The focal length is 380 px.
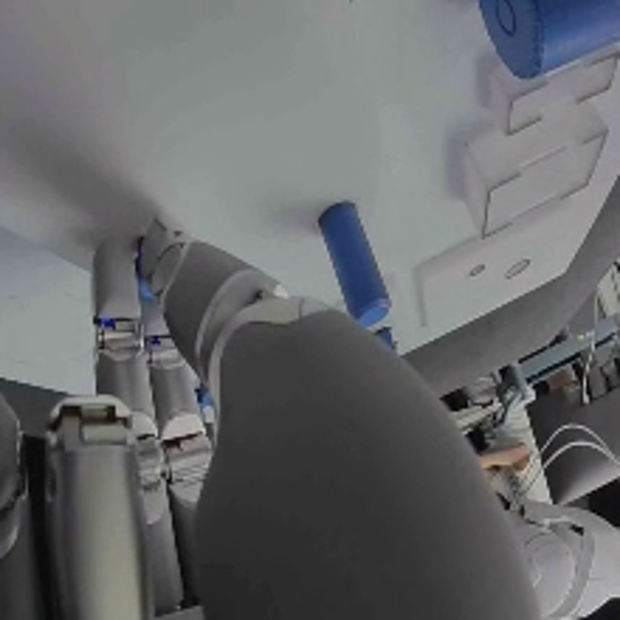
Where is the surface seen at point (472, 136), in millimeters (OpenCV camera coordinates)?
(72, -62, 159)

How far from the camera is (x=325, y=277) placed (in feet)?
0.700

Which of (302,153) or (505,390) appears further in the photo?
(505,390)

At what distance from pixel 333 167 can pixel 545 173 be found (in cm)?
10.4

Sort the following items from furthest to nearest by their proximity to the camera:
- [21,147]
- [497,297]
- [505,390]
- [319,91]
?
1. [505,390]
2. [497,297]
3. [319,91]
4. [21,147]

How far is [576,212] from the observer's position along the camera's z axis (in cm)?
25.3

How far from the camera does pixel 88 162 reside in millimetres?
104

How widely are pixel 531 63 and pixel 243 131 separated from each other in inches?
3.46

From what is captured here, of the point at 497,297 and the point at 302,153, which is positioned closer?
the point at 302,153

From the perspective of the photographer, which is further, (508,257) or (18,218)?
(508,257)

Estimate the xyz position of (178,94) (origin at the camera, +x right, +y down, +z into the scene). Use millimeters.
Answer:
(-36, -52, 102)

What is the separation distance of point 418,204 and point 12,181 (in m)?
0.172

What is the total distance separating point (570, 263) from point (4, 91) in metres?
0.456

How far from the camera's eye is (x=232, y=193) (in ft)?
0.459

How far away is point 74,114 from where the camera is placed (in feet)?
0.299

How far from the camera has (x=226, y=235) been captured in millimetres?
157

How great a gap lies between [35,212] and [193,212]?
0.058 meters

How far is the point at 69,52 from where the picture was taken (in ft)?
0.255

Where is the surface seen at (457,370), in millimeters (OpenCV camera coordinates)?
(233, 70, 576)

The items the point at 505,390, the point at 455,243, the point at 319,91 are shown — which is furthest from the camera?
the point at 505,390

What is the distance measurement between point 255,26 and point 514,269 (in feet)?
0.848

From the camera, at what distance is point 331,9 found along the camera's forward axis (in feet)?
0.320

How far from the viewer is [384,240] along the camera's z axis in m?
0.205
